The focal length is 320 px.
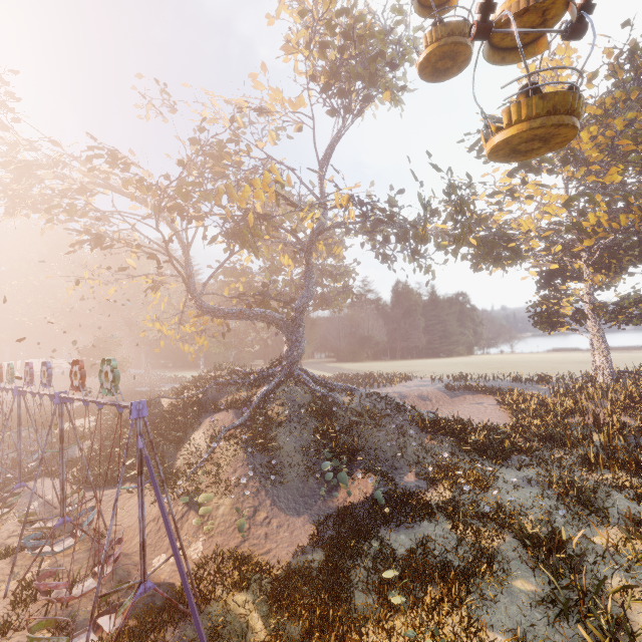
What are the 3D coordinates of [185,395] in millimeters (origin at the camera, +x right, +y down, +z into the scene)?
(-9759, 5366, 23047)

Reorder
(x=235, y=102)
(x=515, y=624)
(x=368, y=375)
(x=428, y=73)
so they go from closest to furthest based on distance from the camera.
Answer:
1. (x=515, y=624)
2. (x=428, y=73)
3. (x=235, y=102)
4. (x=368, y=375)

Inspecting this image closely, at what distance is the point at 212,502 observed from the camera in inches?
574

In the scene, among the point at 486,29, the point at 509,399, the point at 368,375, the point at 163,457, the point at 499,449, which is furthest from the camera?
the point at 368,375

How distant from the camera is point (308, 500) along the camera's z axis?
1549 cm

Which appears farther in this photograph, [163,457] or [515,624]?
[163,457]

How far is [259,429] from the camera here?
18453 mm

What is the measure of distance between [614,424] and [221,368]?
3268cm

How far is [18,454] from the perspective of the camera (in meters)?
15.0

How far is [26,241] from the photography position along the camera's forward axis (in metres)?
66.8

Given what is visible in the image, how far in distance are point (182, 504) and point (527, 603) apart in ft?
43.5

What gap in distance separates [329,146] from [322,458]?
915 inches

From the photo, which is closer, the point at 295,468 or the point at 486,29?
the point at 486,29

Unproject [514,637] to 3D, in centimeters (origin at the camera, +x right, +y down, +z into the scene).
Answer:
(429, 704, 714)

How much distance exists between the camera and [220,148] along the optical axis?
23.4 meters

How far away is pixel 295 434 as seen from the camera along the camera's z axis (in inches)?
742

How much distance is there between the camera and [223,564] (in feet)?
35.2

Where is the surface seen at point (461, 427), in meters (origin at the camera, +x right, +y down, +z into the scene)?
(8.38, 6.35, 19.09)

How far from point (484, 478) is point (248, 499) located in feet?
35.8

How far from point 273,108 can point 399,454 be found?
24546 mm

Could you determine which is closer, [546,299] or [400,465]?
[400,465]

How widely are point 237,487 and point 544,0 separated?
1836 centimetres

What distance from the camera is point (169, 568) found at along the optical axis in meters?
11.1
